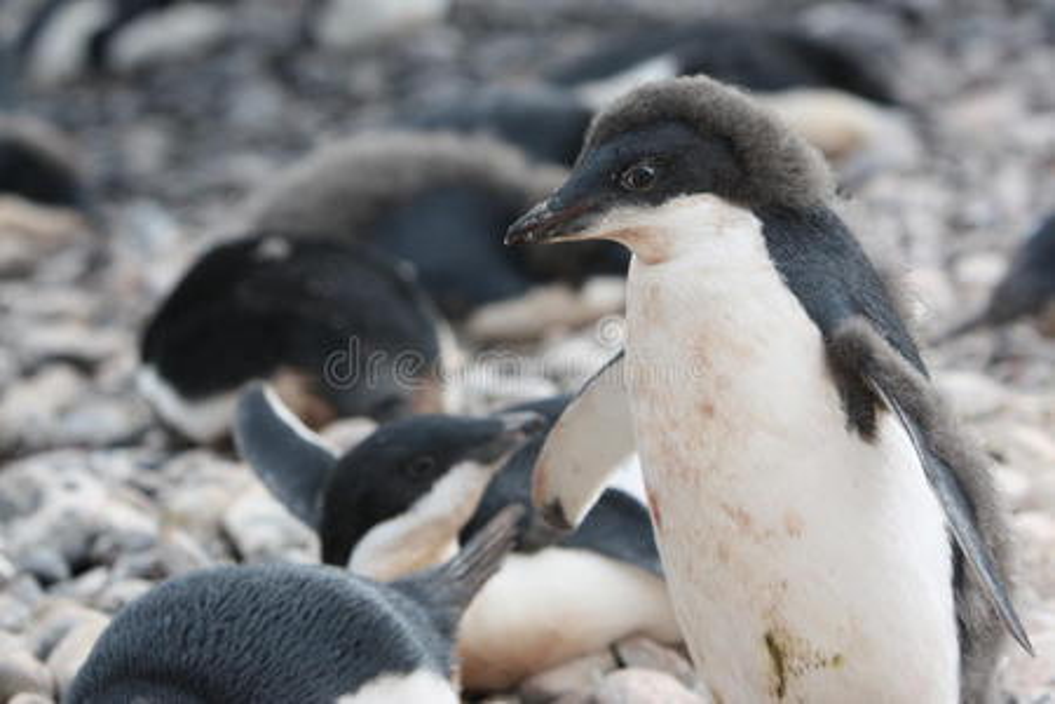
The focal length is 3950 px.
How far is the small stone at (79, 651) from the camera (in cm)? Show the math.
Endpoints: (105, 615), (55, 693)
True size ≈ 14.9 cm
Size in pixels = √((105 − 55)² + (693 − 615)²) = 93 px
Distance from the camera = focal length × true size / size in pixels = 3950 × 14.9 / 93 = 632.8 cm
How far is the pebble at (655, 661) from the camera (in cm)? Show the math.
Endpoints: (612, 649), (694, 672)
True size ≈ 14.7 cm
Size in pixels = √((694 − 612)² + (672 − 649)²) = 85 px
Distance from the camera = focal length × true size / size in pixels = 3950 × 14.7 / 85 = 683.1 cm
